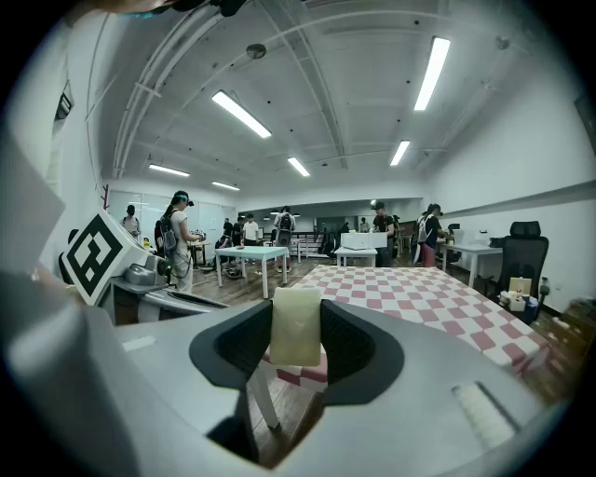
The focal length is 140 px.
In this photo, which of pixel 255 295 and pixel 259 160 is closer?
pixel 255 295

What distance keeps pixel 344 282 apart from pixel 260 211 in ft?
19.76

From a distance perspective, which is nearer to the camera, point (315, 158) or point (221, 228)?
point (315, 158)

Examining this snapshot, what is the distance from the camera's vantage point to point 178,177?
4133 millimetres

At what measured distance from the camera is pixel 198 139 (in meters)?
3.03

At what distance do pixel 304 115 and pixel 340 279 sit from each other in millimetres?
3368

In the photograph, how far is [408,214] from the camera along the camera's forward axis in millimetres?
4652

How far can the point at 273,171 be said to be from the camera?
18.510ft

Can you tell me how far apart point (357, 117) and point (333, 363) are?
12.463 ft

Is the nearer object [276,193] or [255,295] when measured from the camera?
[255,295]

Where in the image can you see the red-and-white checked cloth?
(438,299)

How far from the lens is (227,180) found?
583.2 centimetres

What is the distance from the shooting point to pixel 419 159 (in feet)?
10.69

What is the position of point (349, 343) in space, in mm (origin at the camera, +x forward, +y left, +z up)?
(62, -27, -58)

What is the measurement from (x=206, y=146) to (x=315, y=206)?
462.5 cm

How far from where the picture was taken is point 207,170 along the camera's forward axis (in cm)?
501.5

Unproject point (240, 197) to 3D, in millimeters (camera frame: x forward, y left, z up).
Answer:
(6358, 2769, 1754)

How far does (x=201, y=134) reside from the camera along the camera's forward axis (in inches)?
112.71
